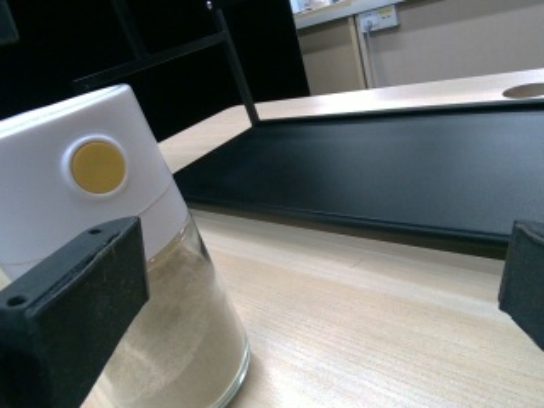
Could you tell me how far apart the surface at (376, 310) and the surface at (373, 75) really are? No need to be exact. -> 1.56 metres
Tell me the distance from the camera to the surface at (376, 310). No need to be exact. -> 0.18 metres
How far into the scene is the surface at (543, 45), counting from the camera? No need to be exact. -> 1.23 metres
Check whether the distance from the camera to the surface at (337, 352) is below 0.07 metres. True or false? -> false
